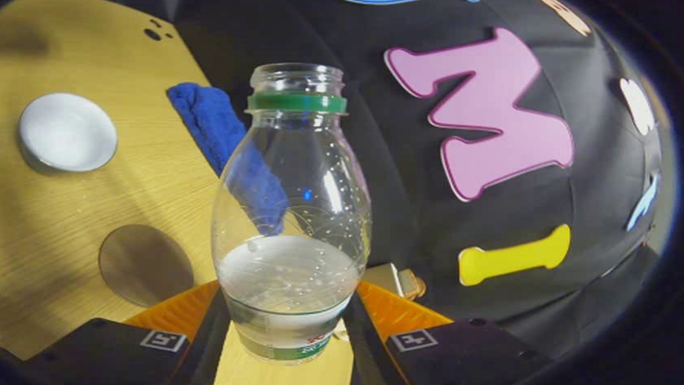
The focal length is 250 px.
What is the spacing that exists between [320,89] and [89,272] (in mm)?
236

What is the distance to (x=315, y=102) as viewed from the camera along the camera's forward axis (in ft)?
0.273

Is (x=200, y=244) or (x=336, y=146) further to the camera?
(x=200, y=244)

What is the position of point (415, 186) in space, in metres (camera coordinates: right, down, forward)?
(0.154, -0.014, 0.496)

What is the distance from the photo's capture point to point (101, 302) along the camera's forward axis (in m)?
0.103

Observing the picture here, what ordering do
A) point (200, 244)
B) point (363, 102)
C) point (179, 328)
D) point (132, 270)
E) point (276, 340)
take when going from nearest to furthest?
point (179, 328) → point (276, 340) → point (132, 270) → point (200, 244) → point (363, 102)

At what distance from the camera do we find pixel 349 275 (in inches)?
3.94

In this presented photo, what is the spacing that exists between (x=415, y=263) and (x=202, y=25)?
0.835 meters

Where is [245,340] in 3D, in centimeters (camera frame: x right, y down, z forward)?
(-5.1, 9.9, 11.1)

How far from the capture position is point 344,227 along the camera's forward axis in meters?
0.092

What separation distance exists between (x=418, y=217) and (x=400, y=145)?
0.588 feet

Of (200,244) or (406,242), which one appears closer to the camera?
(200,244)

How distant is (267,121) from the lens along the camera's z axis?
0.279 ft

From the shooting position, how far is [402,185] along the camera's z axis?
1.635ft

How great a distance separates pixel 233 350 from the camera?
22.2 centimetres

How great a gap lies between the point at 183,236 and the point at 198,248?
0.028 m

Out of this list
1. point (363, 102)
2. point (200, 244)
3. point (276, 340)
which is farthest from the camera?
point (363, 102)

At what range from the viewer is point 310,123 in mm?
87

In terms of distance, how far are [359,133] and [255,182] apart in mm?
401

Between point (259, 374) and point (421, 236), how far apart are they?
0.450m

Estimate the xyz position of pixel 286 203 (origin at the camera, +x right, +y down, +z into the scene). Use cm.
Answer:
(-1.9, 0.4, 8.3)

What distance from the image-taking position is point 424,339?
7.3 cm

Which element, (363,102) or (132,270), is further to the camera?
(363,102)
